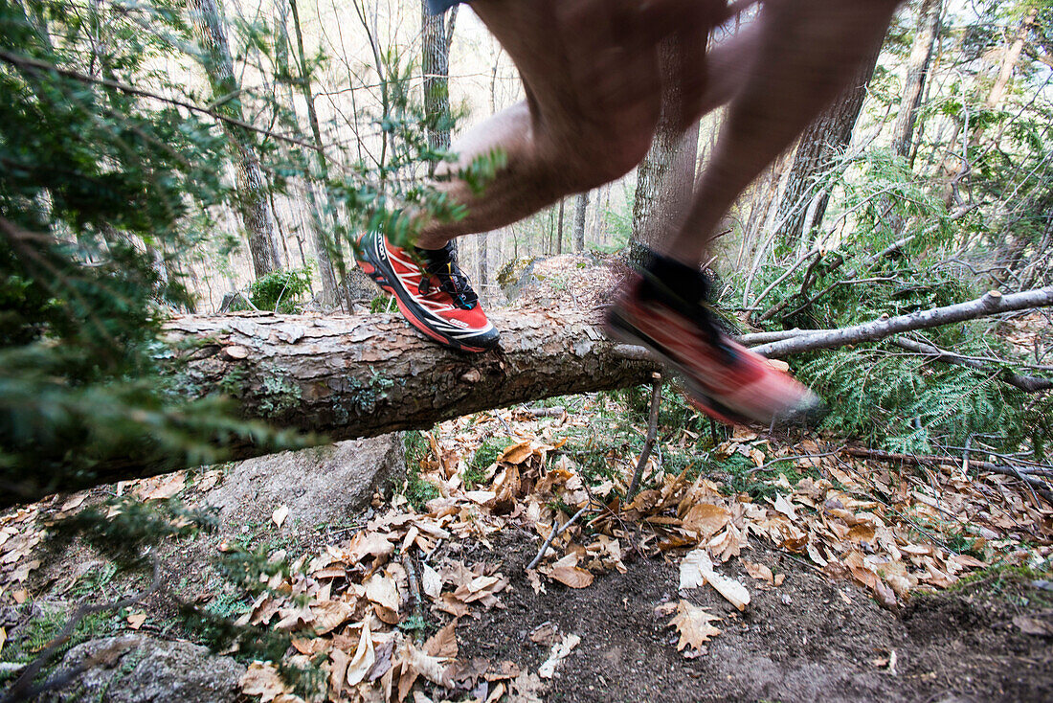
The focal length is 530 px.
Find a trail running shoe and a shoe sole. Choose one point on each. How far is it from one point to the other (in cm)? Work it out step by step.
Trail running shoe: at (705, 351), depth ≈ 62.4 cm
Shoe sole: at (699, 395), depth ≈ 65.4 cm
Gap across the image ≈ 5.3 cm
Depth gap = 65.4 - 62.4 = 3.0 cm
Distance = √(gap across the image² + depth gap²) = √(5.3² + 3.0²) = 6.1 cm
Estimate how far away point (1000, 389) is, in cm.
93.2
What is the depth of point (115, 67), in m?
0.395
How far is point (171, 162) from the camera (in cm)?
37.8
